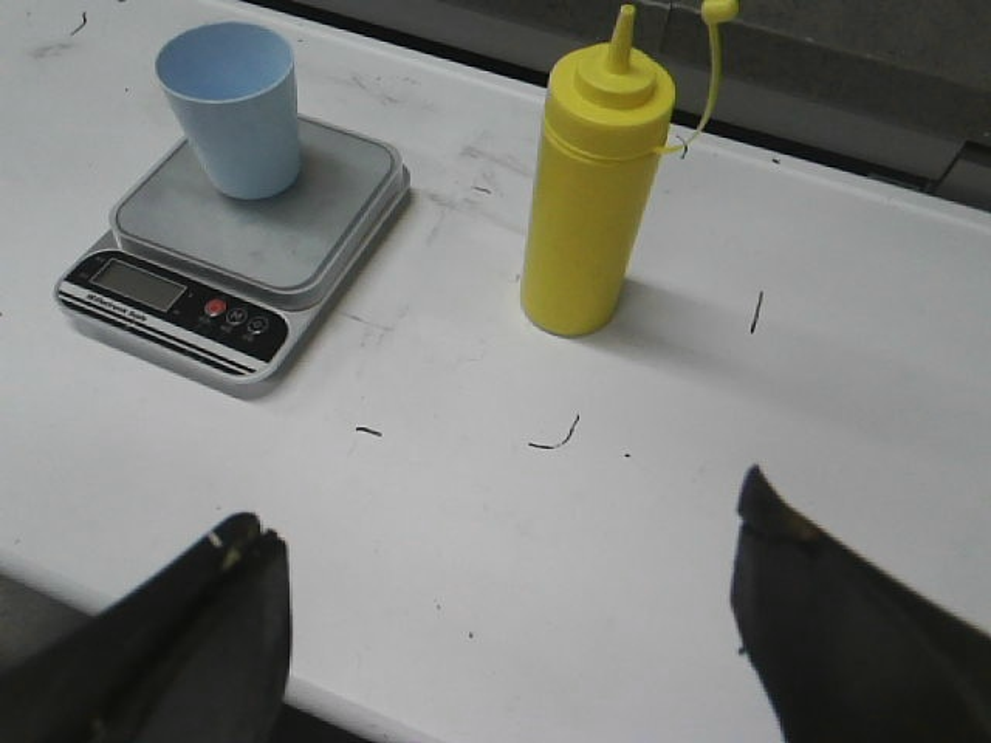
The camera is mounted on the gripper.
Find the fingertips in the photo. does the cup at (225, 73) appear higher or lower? The cup at (225, 73) is higher in the photo.
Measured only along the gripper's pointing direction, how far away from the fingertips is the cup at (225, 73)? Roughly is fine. That'd be 0.39 meters.
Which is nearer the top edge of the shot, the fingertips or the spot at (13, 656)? The fingertips are nearer the top of the shot than the spot at (13, 656).
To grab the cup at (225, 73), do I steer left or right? Left for the cup at (225, 73).
